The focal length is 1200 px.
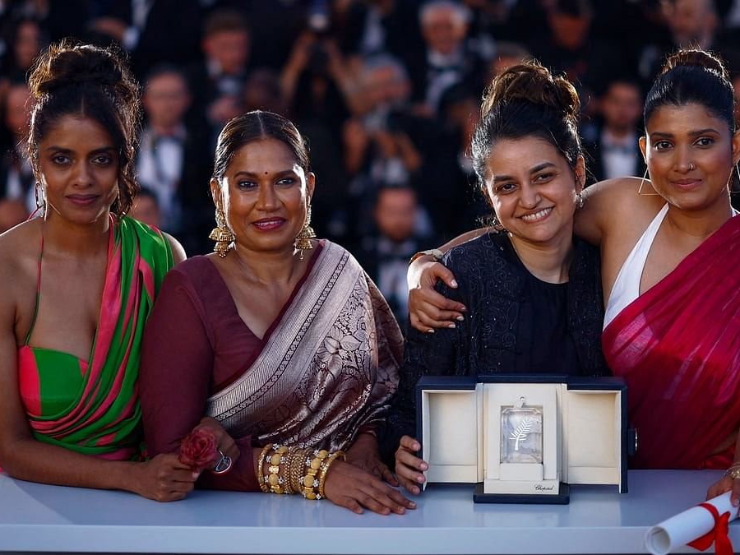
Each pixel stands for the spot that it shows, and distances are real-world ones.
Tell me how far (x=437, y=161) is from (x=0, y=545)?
3750 mm

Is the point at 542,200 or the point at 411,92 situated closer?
the point at 542,200

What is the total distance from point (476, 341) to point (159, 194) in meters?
3.31

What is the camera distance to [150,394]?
2.59m

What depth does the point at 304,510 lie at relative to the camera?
2364 millimetres

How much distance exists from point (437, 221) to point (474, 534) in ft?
11.8

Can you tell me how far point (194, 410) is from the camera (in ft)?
8.54

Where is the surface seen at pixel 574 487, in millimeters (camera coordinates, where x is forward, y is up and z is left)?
(2438, -429, -418)

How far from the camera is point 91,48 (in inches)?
114

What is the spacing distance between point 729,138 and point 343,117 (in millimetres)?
3458

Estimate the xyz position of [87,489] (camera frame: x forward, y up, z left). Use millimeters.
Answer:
(2529, -443, 589)

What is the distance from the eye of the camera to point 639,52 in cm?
590

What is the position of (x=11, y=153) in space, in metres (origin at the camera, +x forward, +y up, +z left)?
(3.09, 0.32, 0.91)

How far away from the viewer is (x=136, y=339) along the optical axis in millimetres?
2825

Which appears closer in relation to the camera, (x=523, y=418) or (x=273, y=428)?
(x=523, y=418)

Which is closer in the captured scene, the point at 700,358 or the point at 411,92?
the point at 700,358

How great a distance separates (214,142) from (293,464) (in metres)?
3.50

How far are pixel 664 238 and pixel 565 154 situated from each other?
13.6 inches

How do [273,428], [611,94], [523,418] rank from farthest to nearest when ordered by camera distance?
[611,94] → [273,428] → [523,418]

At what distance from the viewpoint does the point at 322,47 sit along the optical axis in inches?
239

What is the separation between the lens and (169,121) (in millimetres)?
5824

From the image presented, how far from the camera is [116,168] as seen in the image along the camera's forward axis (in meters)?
2.80

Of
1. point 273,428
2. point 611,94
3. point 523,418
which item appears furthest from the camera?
point 611,94
